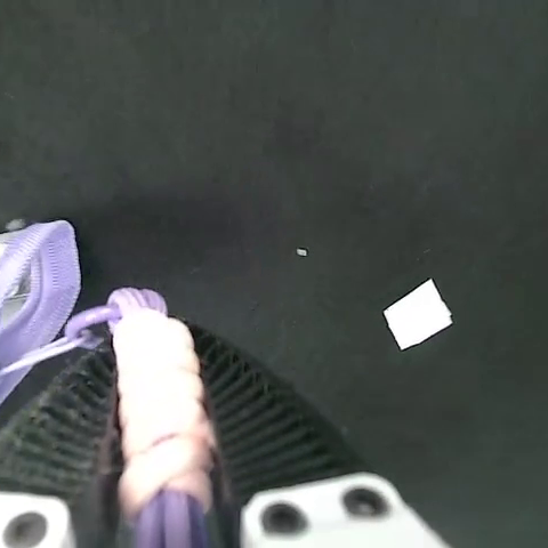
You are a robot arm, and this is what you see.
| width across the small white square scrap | 2.6 centimetres |
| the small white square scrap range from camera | 22.4 centimetres |
